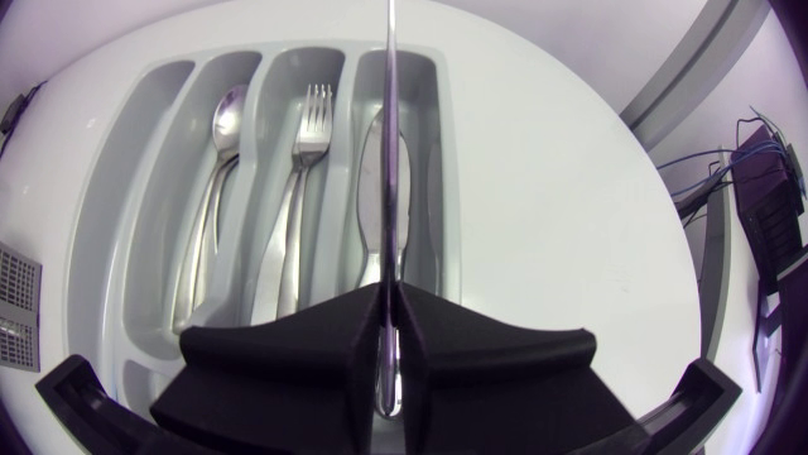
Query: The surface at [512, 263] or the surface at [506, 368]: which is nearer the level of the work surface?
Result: surface at [512, 263]
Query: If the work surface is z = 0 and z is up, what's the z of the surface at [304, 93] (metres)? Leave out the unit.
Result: 0.019
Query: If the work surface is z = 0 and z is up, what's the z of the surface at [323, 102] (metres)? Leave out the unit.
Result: 0.020
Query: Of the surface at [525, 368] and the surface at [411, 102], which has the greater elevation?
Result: surface at [525, 368]
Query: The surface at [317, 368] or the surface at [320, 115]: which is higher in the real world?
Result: surface at [317, 368]
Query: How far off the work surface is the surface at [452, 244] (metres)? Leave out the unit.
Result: 0.054
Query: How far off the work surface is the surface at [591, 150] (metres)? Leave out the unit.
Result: 0.000
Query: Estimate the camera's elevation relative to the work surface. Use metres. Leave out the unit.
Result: 0.183
